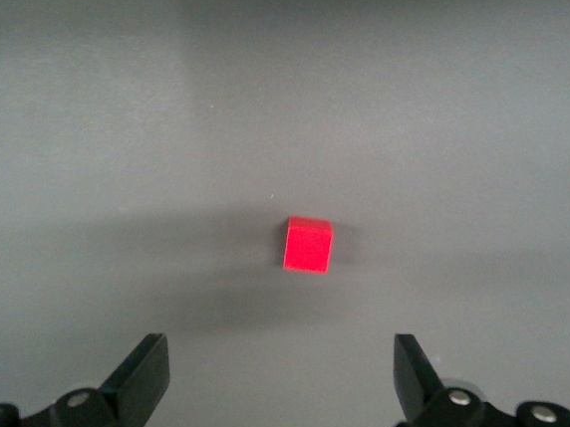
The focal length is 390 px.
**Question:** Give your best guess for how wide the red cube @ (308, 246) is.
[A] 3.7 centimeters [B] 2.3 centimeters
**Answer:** A

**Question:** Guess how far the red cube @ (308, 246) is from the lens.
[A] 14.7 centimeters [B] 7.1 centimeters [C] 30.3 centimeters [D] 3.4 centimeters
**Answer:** C

